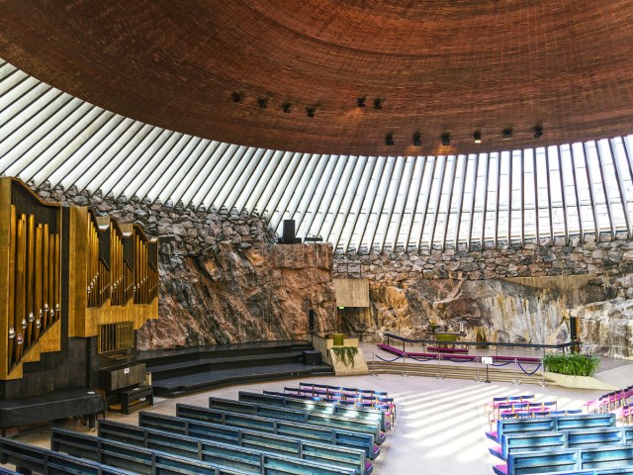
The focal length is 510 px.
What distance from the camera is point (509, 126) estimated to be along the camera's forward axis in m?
12.0

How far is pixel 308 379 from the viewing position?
1476cm

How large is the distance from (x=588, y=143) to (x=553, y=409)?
10238mm

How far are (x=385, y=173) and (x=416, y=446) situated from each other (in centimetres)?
1257

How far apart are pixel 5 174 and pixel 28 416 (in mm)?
8146

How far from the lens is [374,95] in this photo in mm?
10055

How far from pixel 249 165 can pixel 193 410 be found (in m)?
11.4

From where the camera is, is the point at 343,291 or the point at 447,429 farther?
the point at 343,291

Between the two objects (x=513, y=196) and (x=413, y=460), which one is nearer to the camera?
(x=413, y=460)

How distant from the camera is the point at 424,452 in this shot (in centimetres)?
781

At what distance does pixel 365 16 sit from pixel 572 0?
281 cm

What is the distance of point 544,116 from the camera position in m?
11.4

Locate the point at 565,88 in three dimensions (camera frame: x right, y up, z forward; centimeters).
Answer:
(477, 285, 984)

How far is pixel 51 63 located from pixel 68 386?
5525mm

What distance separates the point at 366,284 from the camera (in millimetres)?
22062

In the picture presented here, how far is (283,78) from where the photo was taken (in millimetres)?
9320

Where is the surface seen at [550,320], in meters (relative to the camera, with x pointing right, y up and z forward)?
(9.21, -3.25, 20.22)

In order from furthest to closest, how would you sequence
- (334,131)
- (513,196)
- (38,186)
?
(513,196) > (38,186) > (334,131)

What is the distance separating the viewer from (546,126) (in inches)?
473

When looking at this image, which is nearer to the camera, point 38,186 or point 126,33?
point 126,33

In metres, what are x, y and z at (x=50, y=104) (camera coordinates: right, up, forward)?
(-6.27, 3.14, 12.12)

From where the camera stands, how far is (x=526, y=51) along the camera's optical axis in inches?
331

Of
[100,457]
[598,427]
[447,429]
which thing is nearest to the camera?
[100,457]
